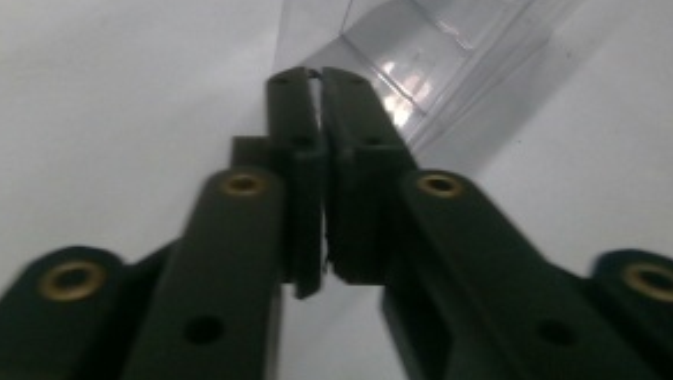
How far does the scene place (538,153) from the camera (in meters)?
0.21

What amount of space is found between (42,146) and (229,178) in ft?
0.40

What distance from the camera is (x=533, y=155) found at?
21.0 centimetres

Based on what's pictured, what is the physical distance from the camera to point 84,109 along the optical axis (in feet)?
0.57

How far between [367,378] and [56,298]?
4.83 inches

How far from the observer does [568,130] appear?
21.8cm

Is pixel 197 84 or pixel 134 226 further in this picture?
pixel 197 84

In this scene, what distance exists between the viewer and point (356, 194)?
0.09 metres

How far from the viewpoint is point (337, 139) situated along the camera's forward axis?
9.3 cm

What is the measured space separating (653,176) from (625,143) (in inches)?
0.64

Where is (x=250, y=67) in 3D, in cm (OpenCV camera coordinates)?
(-3.5, -4.9, 19.7)

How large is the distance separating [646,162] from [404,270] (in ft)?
0.60

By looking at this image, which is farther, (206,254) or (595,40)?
(595,40)

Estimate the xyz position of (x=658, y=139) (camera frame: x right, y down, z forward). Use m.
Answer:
(0.134, -0.022, 0.225)

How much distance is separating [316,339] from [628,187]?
0.459 feet

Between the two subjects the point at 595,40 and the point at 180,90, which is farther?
the point at 595,40

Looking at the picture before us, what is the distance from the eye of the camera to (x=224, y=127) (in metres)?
0.18

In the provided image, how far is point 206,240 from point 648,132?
0.22 meters

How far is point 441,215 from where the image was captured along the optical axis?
75 mm

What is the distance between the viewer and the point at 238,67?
0.20 meters

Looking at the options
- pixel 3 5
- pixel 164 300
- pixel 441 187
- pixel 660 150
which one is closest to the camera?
pixel 164 300

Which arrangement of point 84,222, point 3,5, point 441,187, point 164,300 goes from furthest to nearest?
point 3,5 > point 84,222 > point 441,187 > point 164,300

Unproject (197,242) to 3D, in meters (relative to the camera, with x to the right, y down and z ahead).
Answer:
(-0.019, 0.007, 0.067)
